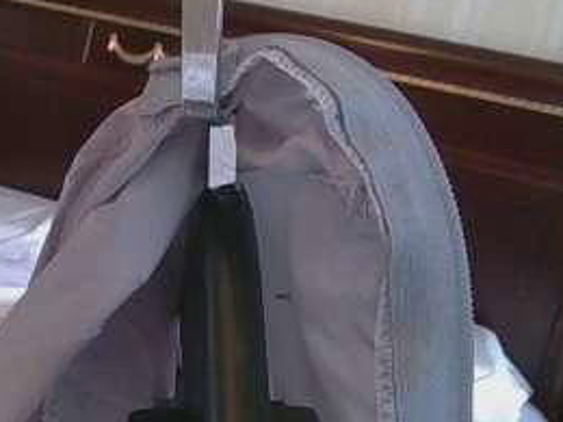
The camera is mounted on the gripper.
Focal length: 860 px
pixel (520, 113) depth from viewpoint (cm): 171.2
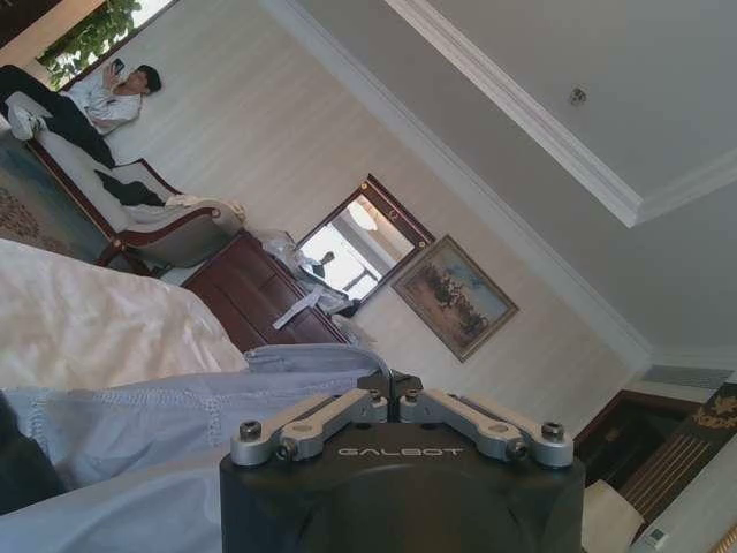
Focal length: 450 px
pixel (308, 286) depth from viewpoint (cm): 310.6
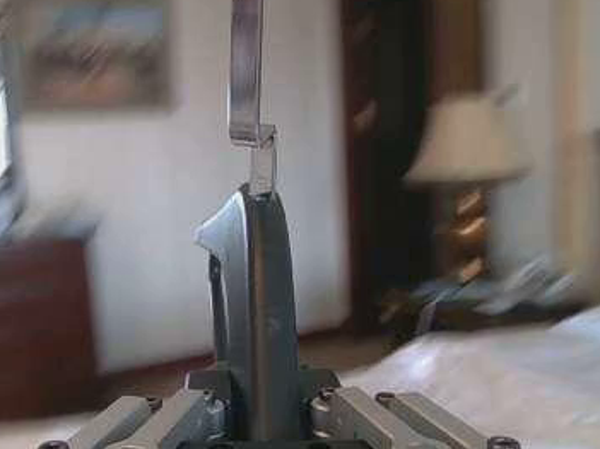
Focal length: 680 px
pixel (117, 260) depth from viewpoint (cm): 340.3
